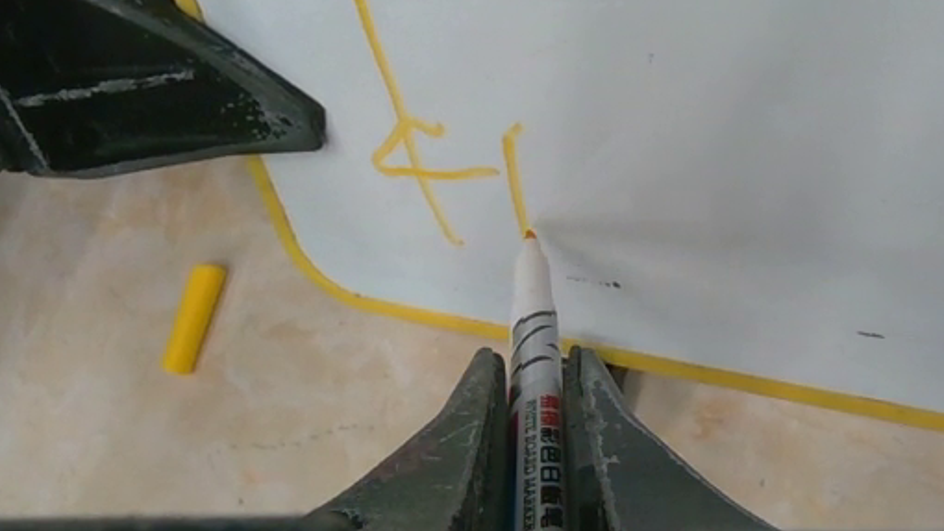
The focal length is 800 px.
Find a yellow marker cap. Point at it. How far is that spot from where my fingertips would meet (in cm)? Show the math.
Where the fingertips would meet: at (545, 365), depth ~ 14.9 cm
Yellow marker cap: at (204, 285), depth ~ 30.0 cm
Forward = object depth - fingertip depth = 30.0 - 14.9 = 15.1 cm
Right of the fingertips ~ -13.3 cm
Down from the fingertips ~ -0.9 cm
Total distance = sqrt(forward**2 + right**2 + down**2) = sqrt(15.1**2 + (-13.3)**2 + (-0.9)**2) = 20.1 cm
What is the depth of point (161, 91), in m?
0.21
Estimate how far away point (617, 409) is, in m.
0.11
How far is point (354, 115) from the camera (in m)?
0.20
